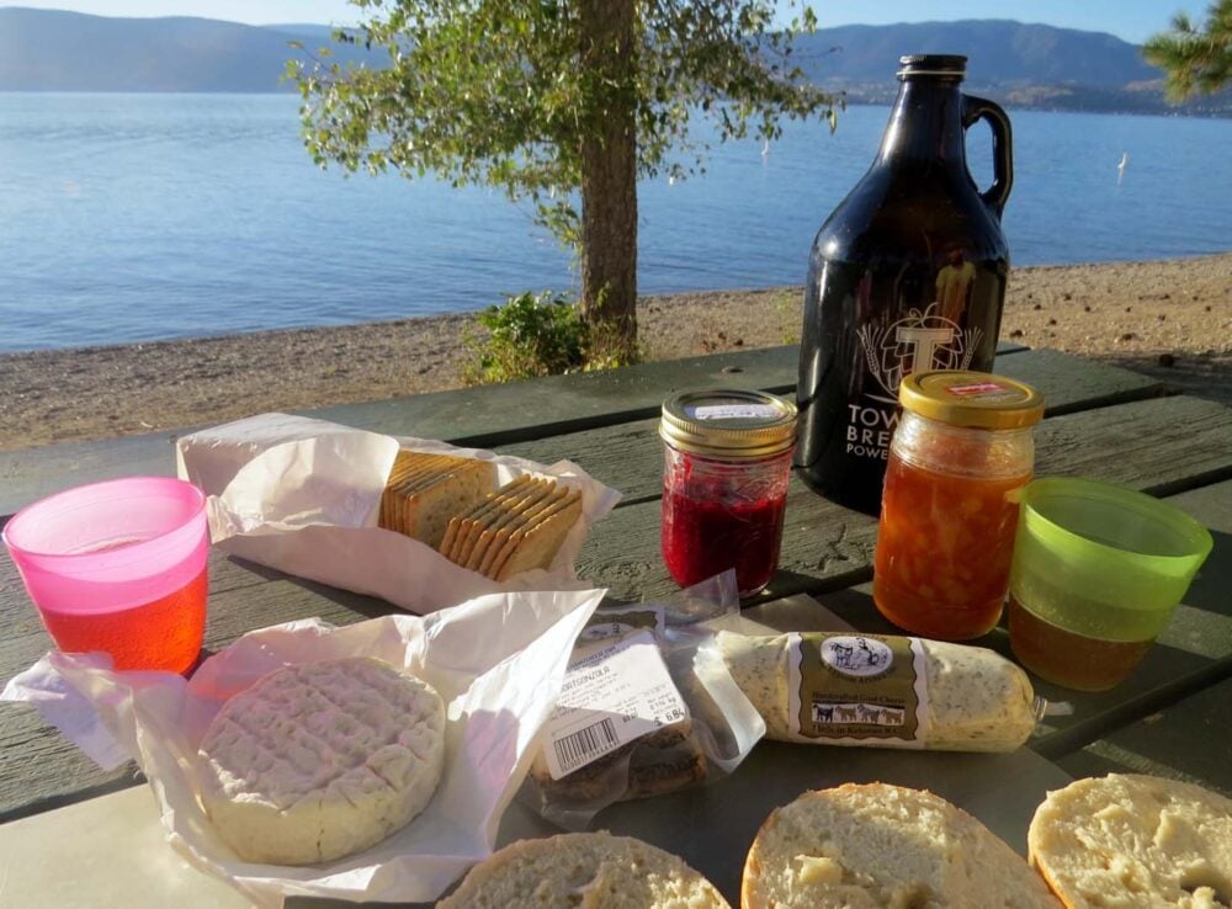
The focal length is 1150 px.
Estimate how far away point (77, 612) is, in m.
0.507
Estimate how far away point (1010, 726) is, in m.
0.484
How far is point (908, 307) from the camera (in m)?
0.627
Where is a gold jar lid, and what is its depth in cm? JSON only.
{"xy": [971, 399], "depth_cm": 53.0}
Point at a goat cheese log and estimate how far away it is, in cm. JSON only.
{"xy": [945, 694], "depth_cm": 48.7}
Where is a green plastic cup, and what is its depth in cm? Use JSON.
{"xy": [1095, 579], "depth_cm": 50.7}
